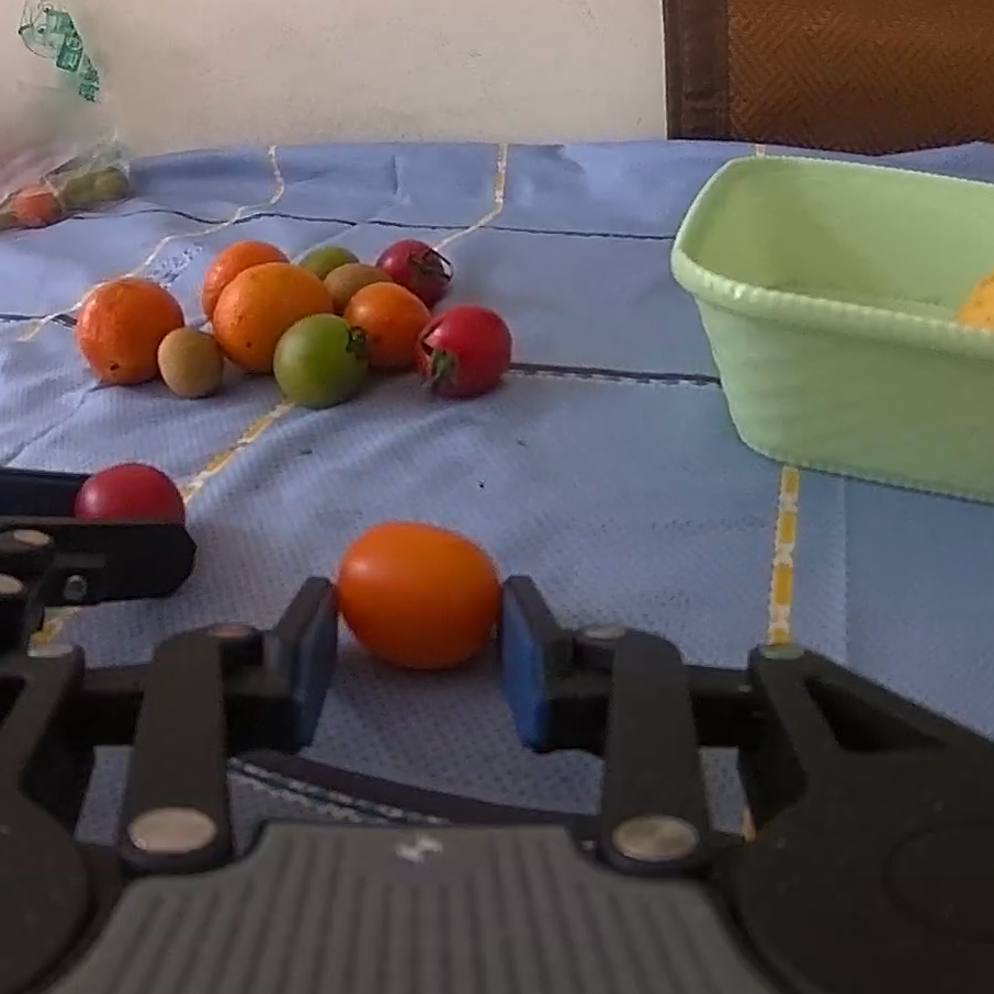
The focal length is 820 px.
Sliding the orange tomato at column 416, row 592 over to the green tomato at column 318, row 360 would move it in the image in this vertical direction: up.
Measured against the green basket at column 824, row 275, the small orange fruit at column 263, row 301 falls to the left in the image.
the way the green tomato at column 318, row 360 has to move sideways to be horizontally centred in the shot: right.
